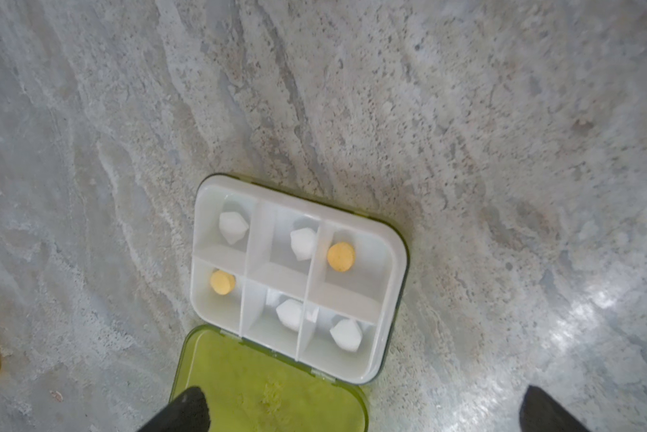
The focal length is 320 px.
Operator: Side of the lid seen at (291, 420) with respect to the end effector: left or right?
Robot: left
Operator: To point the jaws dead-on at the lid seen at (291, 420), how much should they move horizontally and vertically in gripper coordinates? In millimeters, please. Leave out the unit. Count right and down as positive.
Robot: [-36, 78]
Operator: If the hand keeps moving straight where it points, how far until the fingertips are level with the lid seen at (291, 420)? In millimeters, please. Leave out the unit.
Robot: 45
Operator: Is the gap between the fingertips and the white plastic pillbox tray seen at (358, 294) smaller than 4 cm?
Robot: no
